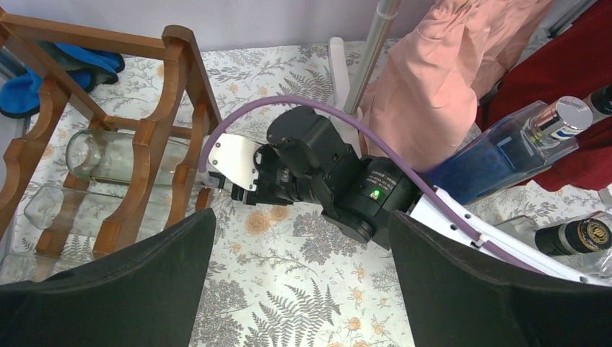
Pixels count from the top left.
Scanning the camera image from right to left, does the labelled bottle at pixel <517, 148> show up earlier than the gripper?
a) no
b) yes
b) yes

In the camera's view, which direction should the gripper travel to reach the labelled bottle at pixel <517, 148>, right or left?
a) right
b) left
a) right

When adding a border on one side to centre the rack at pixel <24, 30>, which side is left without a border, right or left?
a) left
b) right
b) right

